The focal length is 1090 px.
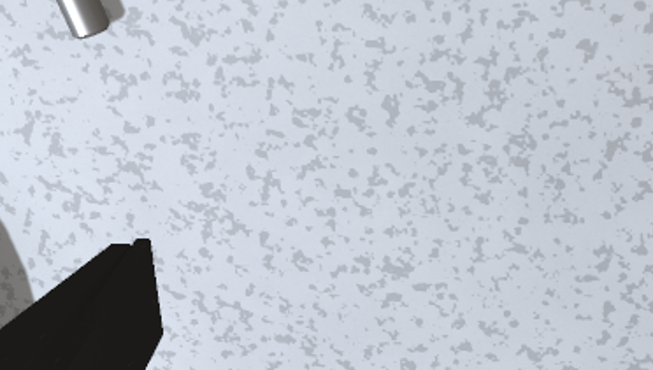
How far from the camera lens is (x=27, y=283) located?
0.355m

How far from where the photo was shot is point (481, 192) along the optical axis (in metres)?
0.293

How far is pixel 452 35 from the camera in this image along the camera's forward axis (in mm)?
275

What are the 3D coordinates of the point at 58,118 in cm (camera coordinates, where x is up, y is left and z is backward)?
(1.9, 7.5, -32.2)

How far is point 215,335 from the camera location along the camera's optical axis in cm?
34.4

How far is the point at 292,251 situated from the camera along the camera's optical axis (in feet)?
1.051

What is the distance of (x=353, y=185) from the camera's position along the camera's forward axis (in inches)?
11.96

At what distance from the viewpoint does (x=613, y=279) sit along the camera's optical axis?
0.964 feet

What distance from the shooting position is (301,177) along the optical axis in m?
0.308

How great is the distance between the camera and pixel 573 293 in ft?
0.983
